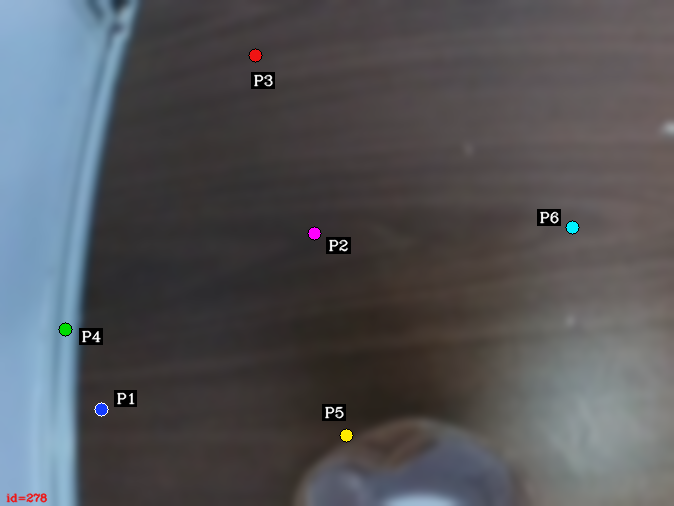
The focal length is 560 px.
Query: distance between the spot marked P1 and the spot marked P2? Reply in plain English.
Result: In the real scene, the spot marked P1 and the spot marked P2 are separated by 15.6cm, point to point.
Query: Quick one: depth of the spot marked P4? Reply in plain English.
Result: The spot marked P4 is at a depth of 31.5cm.
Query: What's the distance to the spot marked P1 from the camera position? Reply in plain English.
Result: In this image, the depth of the spot marked P1 is roughly 29.0cm.
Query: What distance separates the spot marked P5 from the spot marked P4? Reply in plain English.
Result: Going straight from the spot marked P5 to the spot marked P4 covers 18.6cm.
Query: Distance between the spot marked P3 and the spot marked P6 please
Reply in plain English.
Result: The distance of the spot marked P3 from the spot marked P6 is about 22.9cm.
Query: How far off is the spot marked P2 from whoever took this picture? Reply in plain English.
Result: The distance between the camera and the spot marked P2 comes out to 30.2cm.
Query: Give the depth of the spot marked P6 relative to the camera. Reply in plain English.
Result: The depth of the spot marked P6 is 27.8cm.
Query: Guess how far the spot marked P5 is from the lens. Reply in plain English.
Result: The photo places the spot marked P5 at a depth of 26.1cm.
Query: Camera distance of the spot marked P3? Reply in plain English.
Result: The spot marked P3 has a depth from the camera of 35.7cm.
